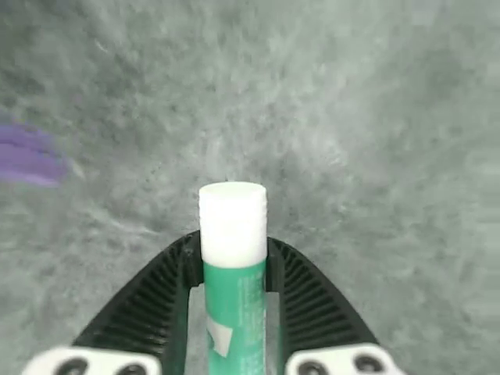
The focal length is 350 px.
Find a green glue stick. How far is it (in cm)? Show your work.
Pixel: (231, 233)
Endpoints: (205, 278), (264, 278)
Size in pixels = 264 - 205 = 59 px
Real size ≈ 2.0 cm
Depth = focal length * real size / size in pixels = 350 * 2.0 / 59 = 11.9 cm
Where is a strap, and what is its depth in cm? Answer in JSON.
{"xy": [27, 156], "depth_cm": 14.0}
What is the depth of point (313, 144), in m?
0.154
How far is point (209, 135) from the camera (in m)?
0.148
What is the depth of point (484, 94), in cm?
16.3
